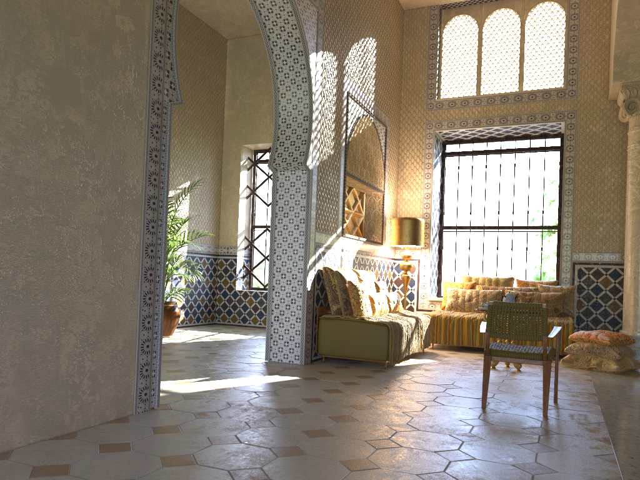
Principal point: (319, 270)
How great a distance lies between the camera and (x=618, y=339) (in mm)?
9420

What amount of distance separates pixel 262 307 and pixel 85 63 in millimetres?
10499

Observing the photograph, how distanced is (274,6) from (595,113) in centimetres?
740

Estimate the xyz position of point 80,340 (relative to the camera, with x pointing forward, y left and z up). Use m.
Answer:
(4.72, 2.04, -0.60)

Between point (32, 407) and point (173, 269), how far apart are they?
8205 millimetres

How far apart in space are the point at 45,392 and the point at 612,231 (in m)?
11.0

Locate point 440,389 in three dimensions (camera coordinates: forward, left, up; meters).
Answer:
(7.19, -1.56, -1.54)

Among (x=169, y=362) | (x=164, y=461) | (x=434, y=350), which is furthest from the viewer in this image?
(x=434, y=350)

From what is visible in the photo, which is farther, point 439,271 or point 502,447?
point 439,271

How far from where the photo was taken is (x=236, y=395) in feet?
20.9

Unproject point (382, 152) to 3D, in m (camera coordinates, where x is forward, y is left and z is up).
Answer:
(12.16, -1.37, 2.61)

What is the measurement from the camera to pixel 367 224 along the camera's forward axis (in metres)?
12.1

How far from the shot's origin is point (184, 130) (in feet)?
45.6

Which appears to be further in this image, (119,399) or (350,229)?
(350,229)

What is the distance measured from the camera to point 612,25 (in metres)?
11.2

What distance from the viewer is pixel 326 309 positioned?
9.42 metres

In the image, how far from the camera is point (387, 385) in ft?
24.2

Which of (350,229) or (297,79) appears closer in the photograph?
(297,79)

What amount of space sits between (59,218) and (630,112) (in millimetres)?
10471

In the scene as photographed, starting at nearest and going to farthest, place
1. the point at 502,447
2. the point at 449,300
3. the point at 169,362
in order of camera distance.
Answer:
the point at 502,447, the point at 169,362, the point at 449,300

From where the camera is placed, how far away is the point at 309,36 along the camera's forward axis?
28.4 ft

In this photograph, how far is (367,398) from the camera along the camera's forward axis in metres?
6.49

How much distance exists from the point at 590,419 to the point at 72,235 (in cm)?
542
